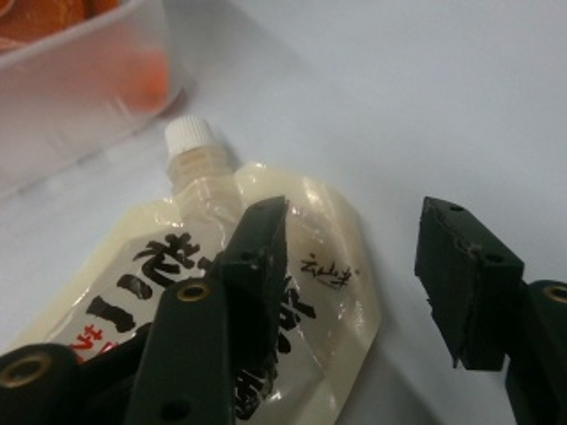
distance pixel (344,227) and pixel (43,314)
a) 102 mm b) 71 mm
a) 102 mm
Say the depth of pixel (110,92).
a) 101 mm b) 150 mm
b) 150 mm
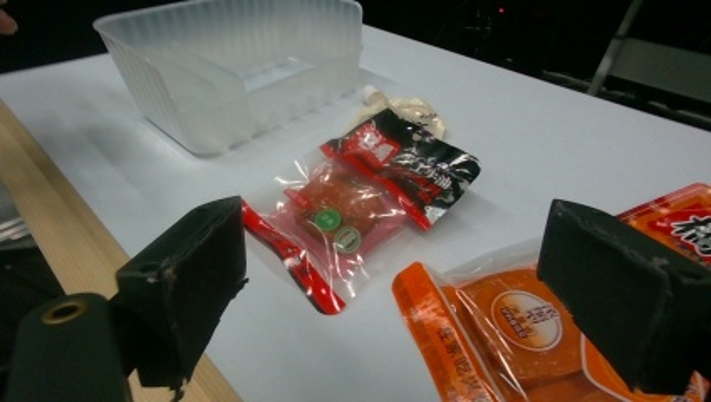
distance pixel (235,59) and pixel (217,173)
a) 197 mm b) 608 mm c) 346 mm
a) 197 mm
Say the depth of pixel (235,59).
a) 442 mm b) 1111 mm c) 701 mm
a) 442 mm
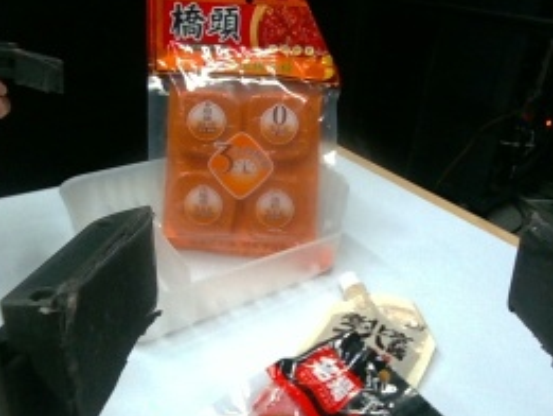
distance pixel (363,247) and pixel (90,236)
a) 1051 mm b) 441 mm c) 680 mm d) 285 mm
b) 441 mm
Say the depth of pixel (62,361).
a) 188 mm b) 38 mm c) 111 mm d) 65 mm
d) 65 mm
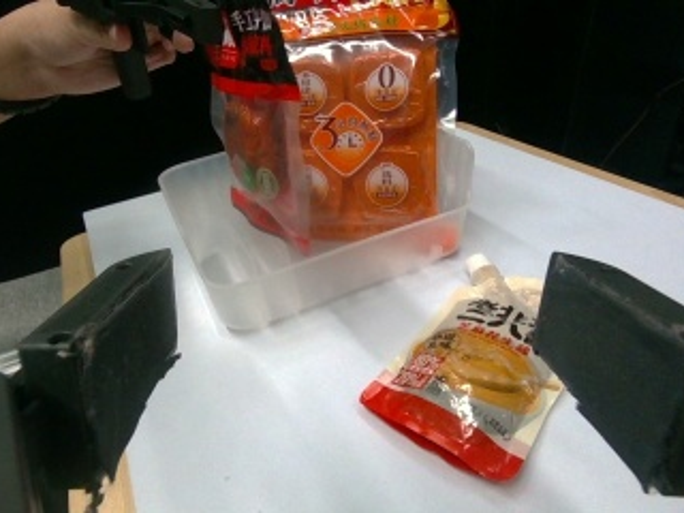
distance pixel (659,304) and pixel (276,462)
a) 163 mm b) 81 mm c) 231 mm d) 115 mm
c) 231 mm
Say the depth of pixel (659,304).
a) 162 mm b) 107 mm c) 47 mm d) 71 mm
d) 71 mm
